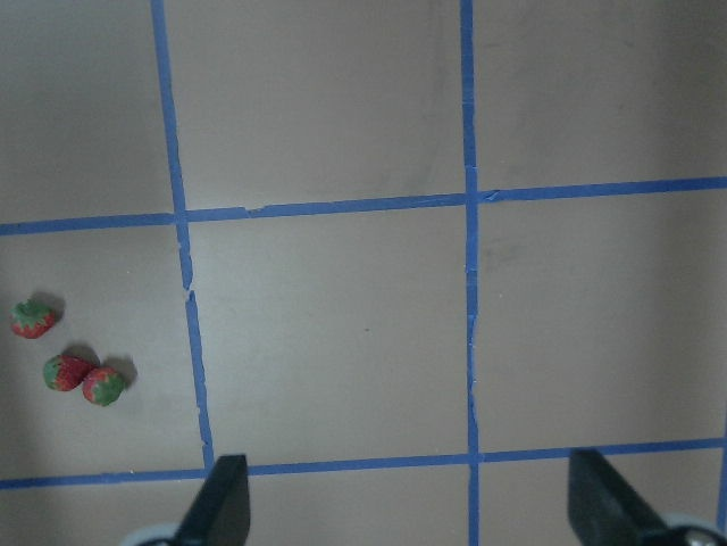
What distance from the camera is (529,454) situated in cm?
48.5

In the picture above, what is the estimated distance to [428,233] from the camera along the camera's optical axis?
444mm

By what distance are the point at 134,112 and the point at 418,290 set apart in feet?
0.90

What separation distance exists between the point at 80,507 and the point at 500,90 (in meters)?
0.53

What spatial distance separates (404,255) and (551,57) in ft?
0.64

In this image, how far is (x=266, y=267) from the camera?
0.45 metres

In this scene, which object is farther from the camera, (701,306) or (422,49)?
(701,306)

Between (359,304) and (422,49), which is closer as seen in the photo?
(422,49)

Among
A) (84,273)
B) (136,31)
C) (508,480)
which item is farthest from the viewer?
(508,480)

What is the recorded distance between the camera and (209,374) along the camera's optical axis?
467 millimetres

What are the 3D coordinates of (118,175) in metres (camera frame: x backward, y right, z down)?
(-0.433, -0.202, -0.082)

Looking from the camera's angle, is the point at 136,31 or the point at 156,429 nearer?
the point at 136,31

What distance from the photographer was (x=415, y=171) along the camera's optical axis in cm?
43.4

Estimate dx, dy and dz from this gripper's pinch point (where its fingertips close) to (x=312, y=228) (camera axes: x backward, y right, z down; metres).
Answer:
(-0.282, -0.056, -0.097)

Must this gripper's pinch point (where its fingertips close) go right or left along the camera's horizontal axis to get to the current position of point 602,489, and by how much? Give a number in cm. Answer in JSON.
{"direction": "right", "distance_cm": 4.4}

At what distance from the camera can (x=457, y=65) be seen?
0.42 metres

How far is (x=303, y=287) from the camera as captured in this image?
1.484 feet

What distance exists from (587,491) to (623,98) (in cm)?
38.3

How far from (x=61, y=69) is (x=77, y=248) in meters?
0.14

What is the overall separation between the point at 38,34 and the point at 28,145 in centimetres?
8.6

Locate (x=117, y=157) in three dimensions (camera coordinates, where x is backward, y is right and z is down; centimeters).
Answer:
(-43.0, -20.2, -9.6)

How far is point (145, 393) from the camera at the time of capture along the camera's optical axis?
470mm

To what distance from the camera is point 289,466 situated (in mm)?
484

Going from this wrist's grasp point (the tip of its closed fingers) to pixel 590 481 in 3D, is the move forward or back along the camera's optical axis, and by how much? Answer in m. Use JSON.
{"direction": "back", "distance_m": 0.029}

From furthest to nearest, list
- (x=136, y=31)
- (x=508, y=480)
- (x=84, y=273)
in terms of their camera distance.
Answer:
1. (x=508, y=480)
2. (x=84, y=273)
3. (x=136, y=31)

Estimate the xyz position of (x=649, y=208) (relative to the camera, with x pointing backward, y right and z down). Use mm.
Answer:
(-442, 238, -56)

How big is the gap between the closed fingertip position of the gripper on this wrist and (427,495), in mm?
366
